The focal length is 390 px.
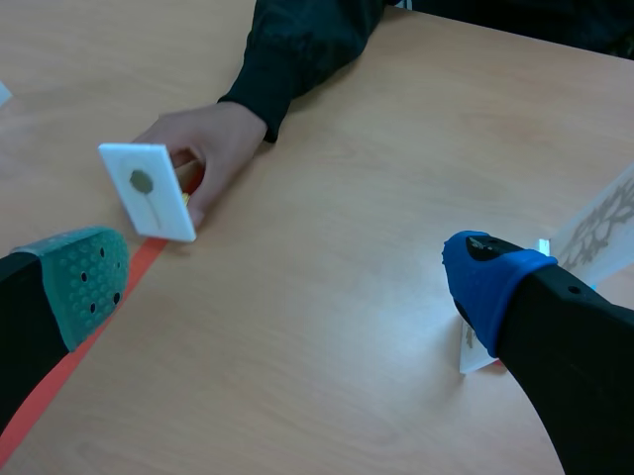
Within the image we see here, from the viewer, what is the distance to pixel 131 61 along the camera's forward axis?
1.616 feet

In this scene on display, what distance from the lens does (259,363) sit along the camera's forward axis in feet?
1.00

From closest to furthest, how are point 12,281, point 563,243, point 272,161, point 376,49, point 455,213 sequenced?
point 12,281
point 563,243
point 455,213
point 272,161
point 376,49

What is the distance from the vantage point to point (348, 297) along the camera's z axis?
0.33m

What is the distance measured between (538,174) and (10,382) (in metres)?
0.45

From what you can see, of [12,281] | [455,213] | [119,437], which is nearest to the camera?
[12,281]

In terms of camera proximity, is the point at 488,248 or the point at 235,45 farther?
the point at 235,45

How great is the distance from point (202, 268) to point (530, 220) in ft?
1.03

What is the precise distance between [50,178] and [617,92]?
65.8cm

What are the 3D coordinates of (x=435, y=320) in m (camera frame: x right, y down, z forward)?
(0.094, 0.071, 0.324)

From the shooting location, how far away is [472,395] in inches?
11.58

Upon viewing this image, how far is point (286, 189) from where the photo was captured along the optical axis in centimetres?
39.1

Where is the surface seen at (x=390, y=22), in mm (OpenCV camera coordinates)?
(95, -301, 541)

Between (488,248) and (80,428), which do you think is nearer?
(488,248)

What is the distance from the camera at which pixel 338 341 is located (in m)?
0.31

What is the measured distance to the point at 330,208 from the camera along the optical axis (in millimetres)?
380

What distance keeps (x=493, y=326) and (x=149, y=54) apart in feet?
1.81

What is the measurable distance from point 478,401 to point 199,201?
0.28 metres

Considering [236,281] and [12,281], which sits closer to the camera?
[12,281]

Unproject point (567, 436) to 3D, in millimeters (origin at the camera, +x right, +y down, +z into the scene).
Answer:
(47, 39, 74)

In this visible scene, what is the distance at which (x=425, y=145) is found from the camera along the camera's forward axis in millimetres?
422

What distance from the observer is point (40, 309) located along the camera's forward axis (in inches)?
3.38

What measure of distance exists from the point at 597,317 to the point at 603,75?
56.3cm
